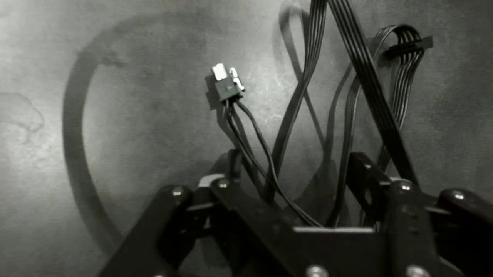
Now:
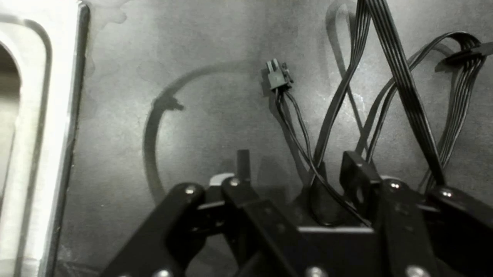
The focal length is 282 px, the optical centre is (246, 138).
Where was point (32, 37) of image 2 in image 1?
out of view
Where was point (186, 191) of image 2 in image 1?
on the gripper
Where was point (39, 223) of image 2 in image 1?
out of view
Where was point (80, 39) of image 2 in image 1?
out of view
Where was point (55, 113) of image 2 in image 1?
out of view
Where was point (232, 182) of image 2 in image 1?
on the gripper
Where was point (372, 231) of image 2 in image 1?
on the gripper
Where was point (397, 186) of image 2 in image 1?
on the gripper
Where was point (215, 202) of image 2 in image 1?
on the gripper
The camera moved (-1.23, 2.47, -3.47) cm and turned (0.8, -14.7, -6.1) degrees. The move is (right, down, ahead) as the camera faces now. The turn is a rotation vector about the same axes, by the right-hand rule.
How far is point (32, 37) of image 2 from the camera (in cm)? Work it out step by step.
Match in image 1: out of view, so can't triangulate
Depth by eye ≈ 21.2 cm
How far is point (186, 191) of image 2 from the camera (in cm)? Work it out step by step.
Match in image 1: it moves with the camera, so can't triangulate
Depth by eye ≈ 11.3 cm
